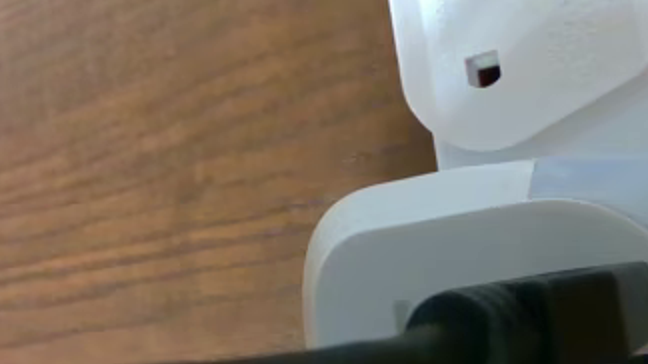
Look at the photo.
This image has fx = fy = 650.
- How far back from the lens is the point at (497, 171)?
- 3.4 in
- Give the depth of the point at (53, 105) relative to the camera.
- 8.6 in
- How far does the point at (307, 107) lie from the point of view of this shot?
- 6.6 in
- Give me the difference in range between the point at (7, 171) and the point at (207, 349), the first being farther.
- 1.9 in
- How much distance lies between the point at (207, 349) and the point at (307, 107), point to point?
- 2.7 in
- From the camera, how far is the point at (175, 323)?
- 7.3 in
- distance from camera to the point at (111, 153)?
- 8.0 in
